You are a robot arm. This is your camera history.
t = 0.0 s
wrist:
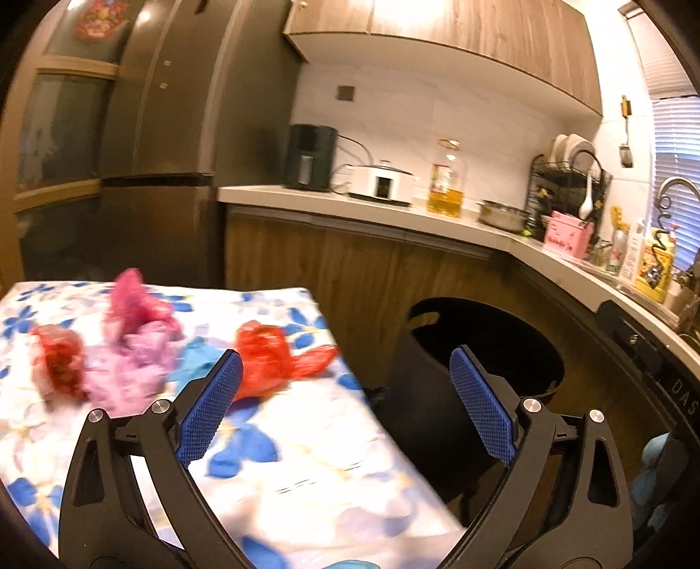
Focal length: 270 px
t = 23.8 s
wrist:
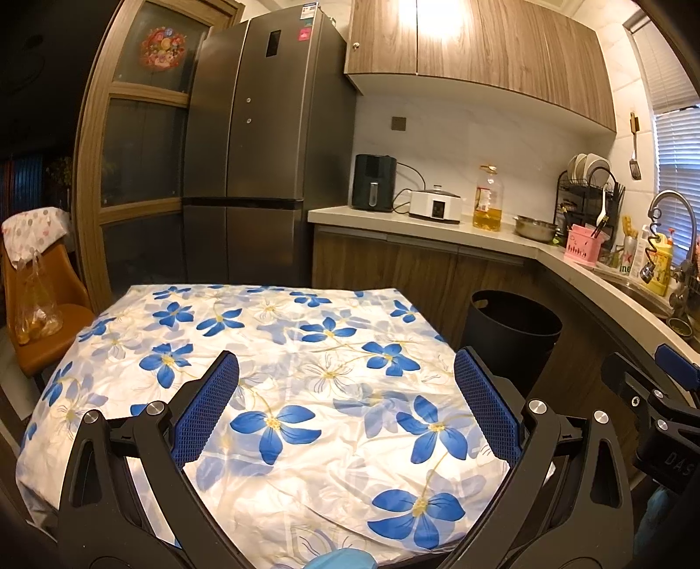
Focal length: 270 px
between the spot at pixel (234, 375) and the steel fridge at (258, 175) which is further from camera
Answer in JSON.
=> {"result": "steel fridge at (258, 175)"}
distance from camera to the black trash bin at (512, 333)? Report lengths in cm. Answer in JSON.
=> {"result_cm": 39.3}
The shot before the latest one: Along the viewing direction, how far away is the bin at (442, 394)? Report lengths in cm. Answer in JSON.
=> {"result_cm": 21.7}
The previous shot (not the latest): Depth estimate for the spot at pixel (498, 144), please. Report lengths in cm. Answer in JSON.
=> {"result_cm": 109.1}
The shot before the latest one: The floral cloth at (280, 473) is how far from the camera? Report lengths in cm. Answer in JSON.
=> {"result_cm": 16.6}
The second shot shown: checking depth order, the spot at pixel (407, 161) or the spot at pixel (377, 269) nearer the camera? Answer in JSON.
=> {"result": "spot at pixel (377, 269)"}
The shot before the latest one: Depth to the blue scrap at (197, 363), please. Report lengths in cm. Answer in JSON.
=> {"result_cm": 20.8}
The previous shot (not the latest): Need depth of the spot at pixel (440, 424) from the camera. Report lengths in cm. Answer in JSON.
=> {"result_cm": 22.3}
